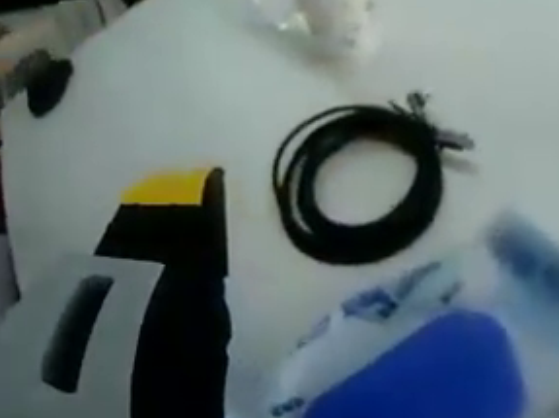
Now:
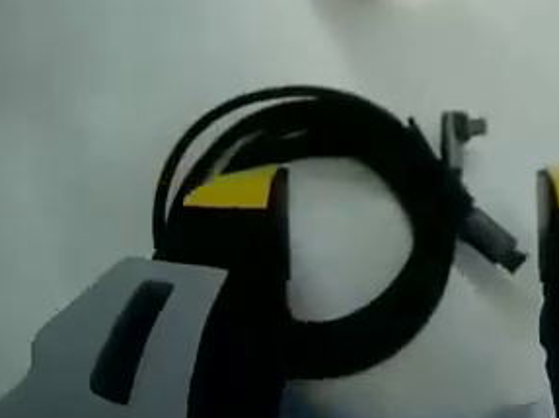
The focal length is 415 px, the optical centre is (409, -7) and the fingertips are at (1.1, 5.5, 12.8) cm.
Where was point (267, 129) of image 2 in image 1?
[311, 148]
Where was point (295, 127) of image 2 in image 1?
[328, 133]
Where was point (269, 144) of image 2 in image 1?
[316, 155]
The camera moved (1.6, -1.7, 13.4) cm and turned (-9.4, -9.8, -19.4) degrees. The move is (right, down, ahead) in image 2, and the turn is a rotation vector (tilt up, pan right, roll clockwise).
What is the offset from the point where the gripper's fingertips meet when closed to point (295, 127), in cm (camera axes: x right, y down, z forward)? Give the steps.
In image 1: (328, 133)
Lens distortion: large, but it mostly cancels out here
Without the rotation = (328, 133) rotated by (9.4, 9.8, 19.4) degrees = (372, 38)
Disparity in y = 38 - 127 = -89 px
Pixels from centre = 38 - (-7) = 45 px
Depth = (focal length · move down - pixels from centre · move ahead) / disparity = (415 · (-1.7) - 45 · 13.4) / (-89) = (-705.5 - 603) / (-89) = -1308.5 / (-89) = 14.7 cm
Right of the camera ≈ -4.3 cm
Down from the camera ≈ 5.1 cm
Offset = (right, down, depth) - fingertips = (-4.3, 5.1, 14.7) - (1.1, 5.5, 12.8) = (-5.4, -0.4, 1.9) cm
Between the fingers? no
